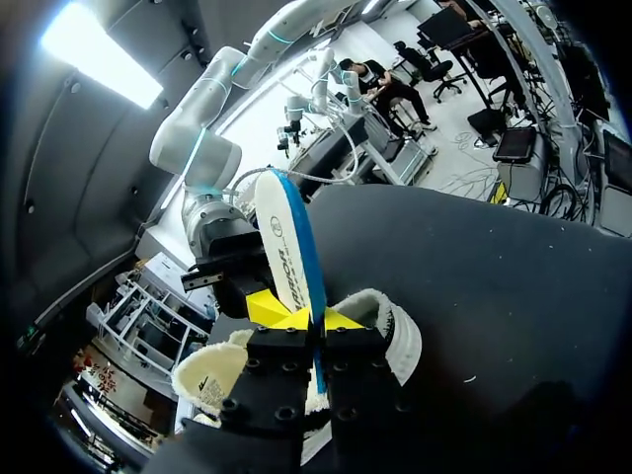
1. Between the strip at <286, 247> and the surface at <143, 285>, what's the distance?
4.31 m
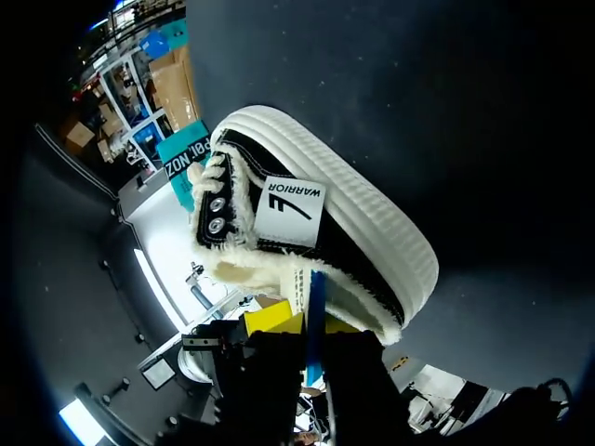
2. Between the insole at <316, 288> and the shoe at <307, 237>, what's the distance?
0.03 m
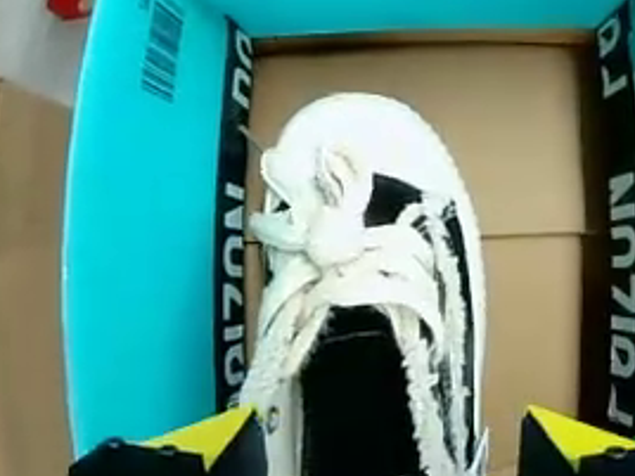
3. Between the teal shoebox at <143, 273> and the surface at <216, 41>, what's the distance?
0.11 m
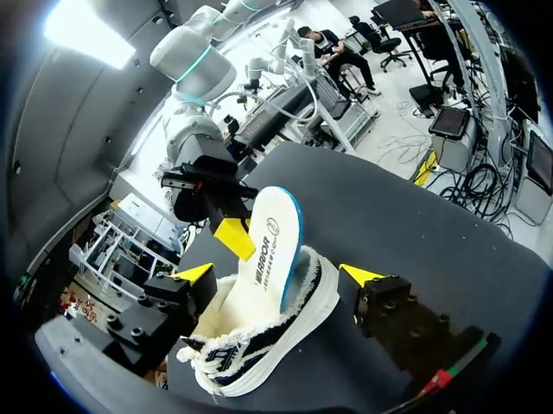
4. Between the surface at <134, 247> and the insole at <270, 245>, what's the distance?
3.99 m
